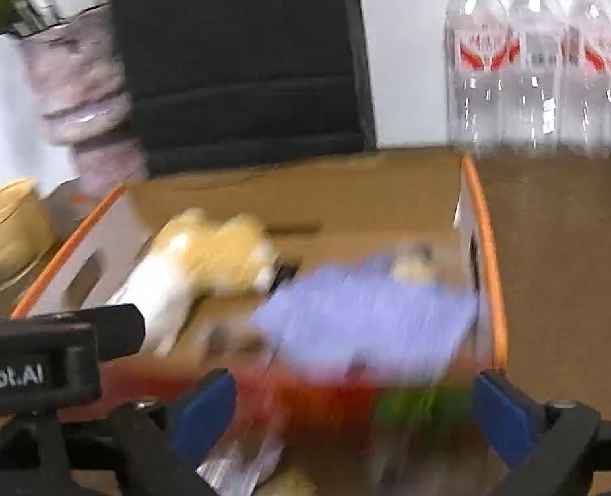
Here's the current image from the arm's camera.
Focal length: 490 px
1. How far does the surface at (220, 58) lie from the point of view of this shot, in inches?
Around 18.2 in
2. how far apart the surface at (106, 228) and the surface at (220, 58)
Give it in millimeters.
Around 200 mm
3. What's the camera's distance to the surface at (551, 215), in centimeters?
Around 42.2 cm
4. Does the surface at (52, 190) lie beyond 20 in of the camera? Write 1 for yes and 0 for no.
1
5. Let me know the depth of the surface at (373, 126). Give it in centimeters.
Around 54.6 cm
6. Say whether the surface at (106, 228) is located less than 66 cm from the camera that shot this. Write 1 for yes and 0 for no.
1
